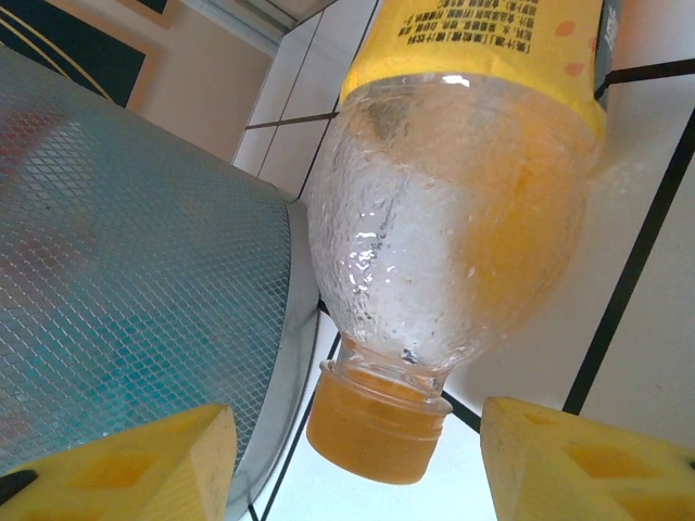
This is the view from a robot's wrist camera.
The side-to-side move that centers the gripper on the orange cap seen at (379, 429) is 4 mm to the right.
